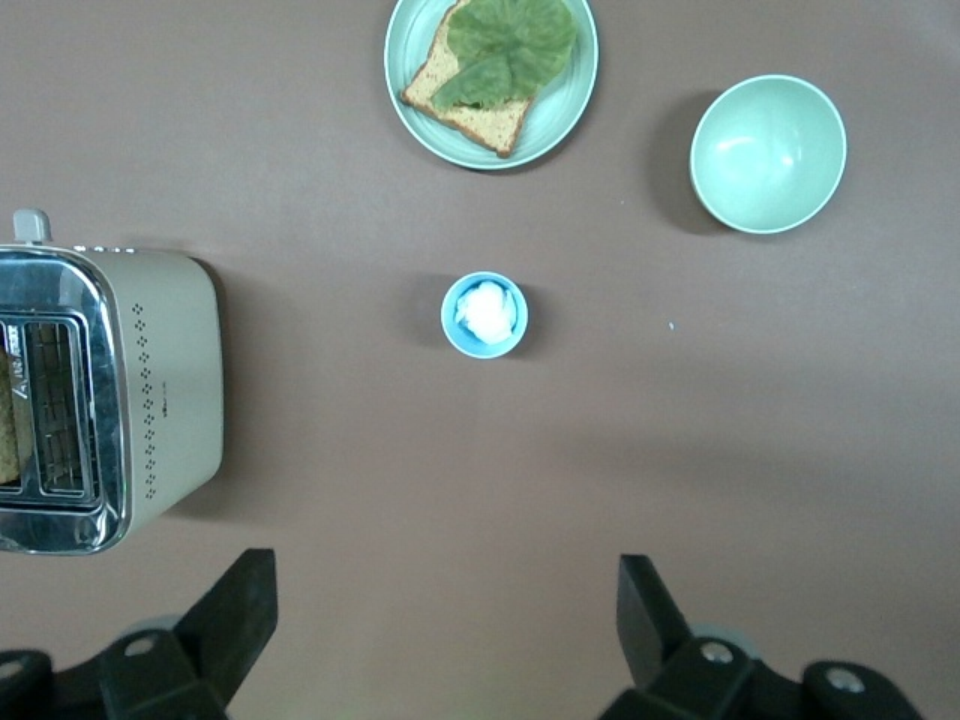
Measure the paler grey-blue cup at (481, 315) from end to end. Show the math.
Real size ≈ 8.0 cm
Edges: (441, 315), (527, 315)
Apparent size = 527 - 441 = 86 px
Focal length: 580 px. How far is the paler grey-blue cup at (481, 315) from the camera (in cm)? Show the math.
Depth = focal length · real size / apparent size = 580 · 8.0 / 86 = 54.0 cm
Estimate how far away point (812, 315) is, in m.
0.579
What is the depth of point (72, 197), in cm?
59.6
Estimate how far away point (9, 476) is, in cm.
46.1
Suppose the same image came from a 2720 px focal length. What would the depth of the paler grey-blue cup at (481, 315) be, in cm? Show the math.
Depth = focal length · real size / apparent size = 2720 · 8.0 / 86 = 253.0 cm
